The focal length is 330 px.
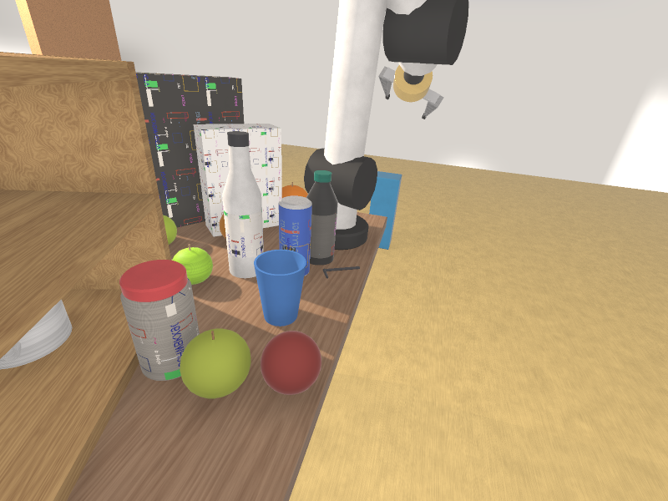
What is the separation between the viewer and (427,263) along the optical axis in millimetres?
2106

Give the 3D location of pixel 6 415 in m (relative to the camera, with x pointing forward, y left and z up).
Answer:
(0.307, 0.304, -0.153)

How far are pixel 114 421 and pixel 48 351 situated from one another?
0.414 feet

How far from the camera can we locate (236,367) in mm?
335

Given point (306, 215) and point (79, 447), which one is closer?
point (79, 447)

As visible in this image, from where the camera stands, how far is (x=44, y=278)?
0.25 metres

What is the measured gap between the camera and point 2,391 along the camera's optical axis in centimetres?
32.8

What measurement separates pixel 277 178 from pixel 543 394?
1.28 m

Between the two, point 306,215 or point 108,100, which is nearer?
point 108,100

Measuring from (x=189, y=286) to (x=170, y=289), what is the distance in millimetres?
30

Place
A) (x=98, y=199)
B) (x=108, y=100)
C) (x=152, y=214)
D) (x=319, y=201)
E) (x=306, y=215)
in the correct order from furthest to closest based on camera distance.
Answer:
1. (x=319, y=201)
2. (x=306, y=215)
3. (x=152, y=214)
4. (x=98, y=199)
5. (x=108, y=100)

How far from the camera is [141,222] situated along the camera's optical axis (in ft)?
1.45

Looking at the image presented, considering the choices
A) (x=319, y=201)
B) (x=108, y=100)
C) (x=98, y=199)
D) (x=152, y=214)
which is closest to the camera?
(x=108, y=100)

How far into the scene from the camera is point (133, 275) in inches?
13.08

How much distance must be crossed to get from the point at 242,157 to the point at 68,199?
0.22 metres

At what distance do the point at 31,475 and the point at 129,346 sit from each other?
143 mm

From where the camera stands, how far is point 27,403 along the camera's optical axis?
31.8 cm

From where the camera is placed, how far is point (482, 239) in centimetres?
249.2

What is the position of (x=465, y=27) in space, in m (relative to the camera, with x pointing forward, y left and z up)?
(0.572, -0.227, 0.385)

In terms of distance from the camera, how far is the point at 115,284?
48.0 centimetres

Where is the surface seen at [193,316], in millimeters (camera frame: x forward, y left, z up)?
(363, 155, -73)

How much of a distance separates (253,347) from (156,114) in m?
0.47
